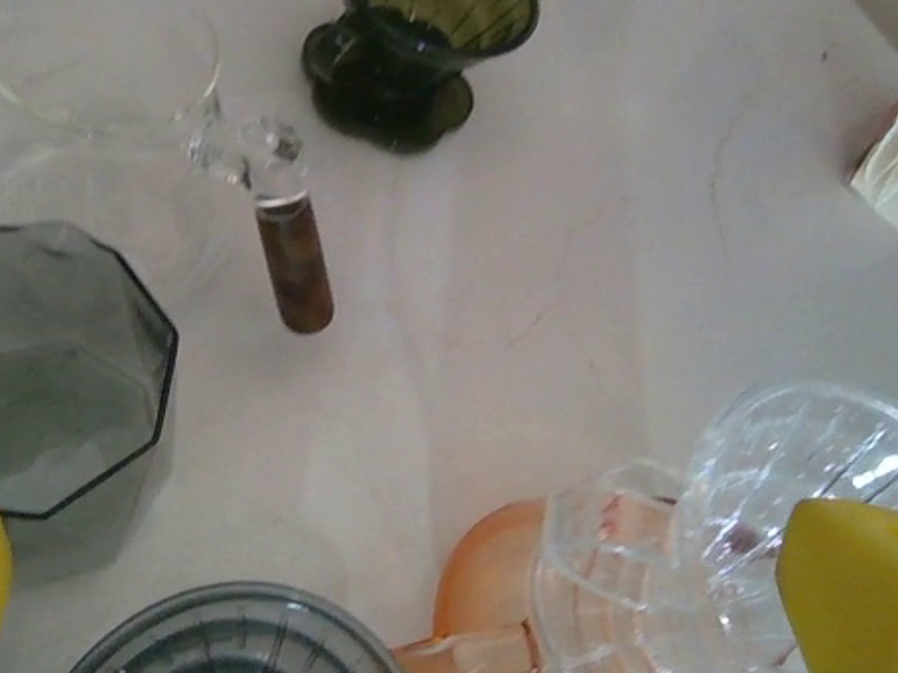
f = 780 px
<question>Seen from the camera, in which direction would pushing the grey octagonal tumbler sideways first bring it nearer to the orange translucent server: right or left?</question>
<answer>right</answer>
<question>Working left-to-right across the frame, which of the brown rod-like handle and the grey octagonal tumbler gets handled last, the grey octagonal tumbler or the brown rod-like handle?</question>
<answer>the brown rod-like handle</answer>
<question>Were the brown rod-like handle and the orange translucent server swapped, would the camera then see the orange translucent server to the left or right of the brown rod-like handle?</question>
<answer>left</answer>
